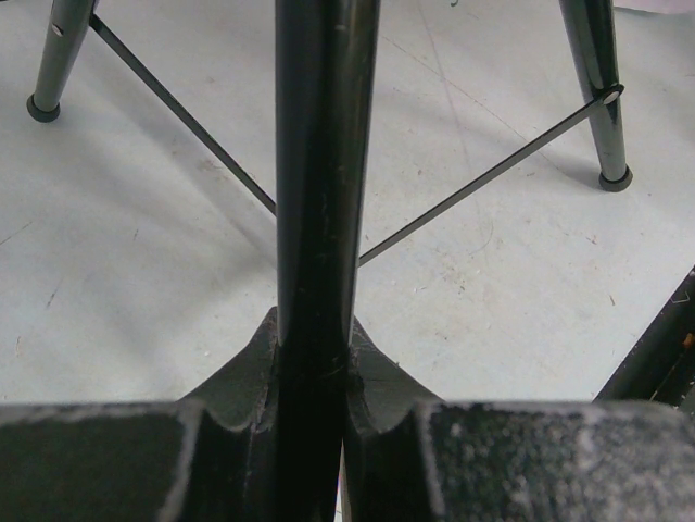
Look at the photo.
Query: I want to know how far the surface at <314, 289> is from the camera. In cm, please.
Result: Maybe 7.3 centimeters.
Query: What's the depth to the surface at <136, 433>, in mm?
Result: Its depth is about 31 millimeters.
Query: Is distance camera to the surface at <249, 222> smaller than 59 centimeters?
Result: yes
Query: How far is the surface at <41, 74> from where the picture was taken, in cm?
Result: That's 26.9 centimeters.
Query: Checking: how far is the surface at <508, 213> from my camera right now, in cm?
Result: Roughly 30.9 centimeters.
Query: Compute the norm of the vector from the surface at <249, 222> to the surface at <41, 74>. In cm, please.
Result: ~15.2 centimeters
